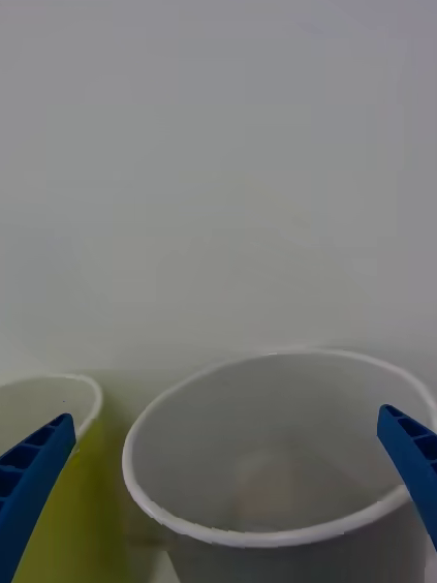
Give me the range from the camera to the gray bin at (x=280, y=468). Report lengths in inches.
~14.5 inches.

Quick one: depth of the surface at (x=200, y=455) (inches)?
~13.2 inches.

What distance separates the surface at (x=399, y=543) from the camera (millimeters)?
~194 millimeters.

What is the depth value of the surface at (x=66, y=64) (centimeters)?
~32.6 centimeters.

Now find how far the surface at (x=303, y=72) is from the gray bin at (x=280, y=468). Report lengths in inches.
~13.0 inches.

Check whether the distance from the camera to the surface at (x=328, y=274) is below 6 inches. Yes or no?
No.

